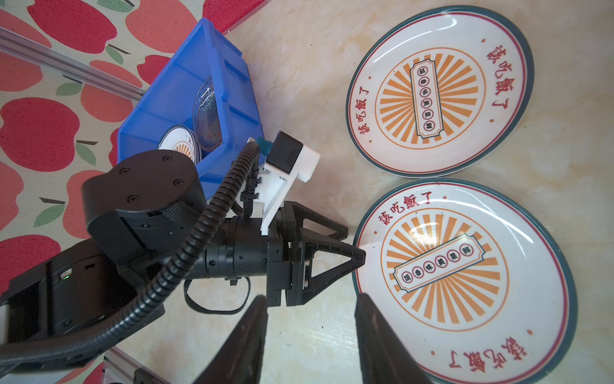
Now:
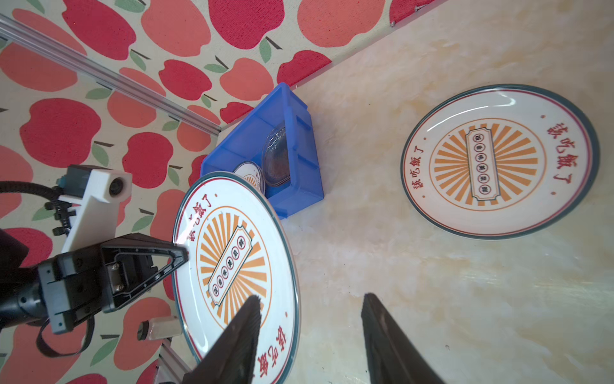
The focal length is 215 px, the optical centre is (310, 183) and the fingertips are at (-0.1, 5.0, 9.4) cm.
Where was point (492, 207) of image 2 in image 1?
[436, 144]
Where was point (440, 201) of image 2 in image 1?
[387, 144]
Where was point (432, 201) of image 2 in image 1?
[379, 145]
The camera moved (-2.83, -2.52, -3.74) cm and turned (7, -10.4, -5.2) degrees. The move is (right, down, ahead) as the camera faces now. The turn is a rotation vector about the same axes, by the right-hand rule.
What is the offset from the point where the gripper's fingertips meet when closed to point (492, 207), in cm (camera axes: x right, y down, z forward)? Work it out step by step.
Match in image 1: (436, 144)
Lens distortion: small, but non-square pixels can throw off triangulation
Depth by eye ≈ 24.8 cm
Right of the camera ≈ 21.0 cm
Down from the camera ≈ 2.6 cm
From the fingertips = (right, down, depth) - fingertips = (21.0, 2.6, 24.8) - (-0.1, 5.0, 9.4) = (21.1, -2.4, 15.4) cm
Is that point where the fingertips would close? no
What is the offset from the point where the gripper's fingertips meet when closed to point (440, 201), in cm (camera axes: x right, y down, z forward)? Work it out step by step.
Match in image 1: (387, 144)
Lens distortion: small, but non-square pixels can throw off triangulation
Depth by eye ≈ 28.4 cm
Right of the camera ≈ 17.1 cm
Down from the camera ≈ 2.2 cm
From the fingertips = (right, down, depth) - fingertips = (17.1, 2.2, 28.4) - (-0.1, 5.0, 9.4) = (17.2, -2.8, 19.0) cm
Is that point where the fingertips would close? no
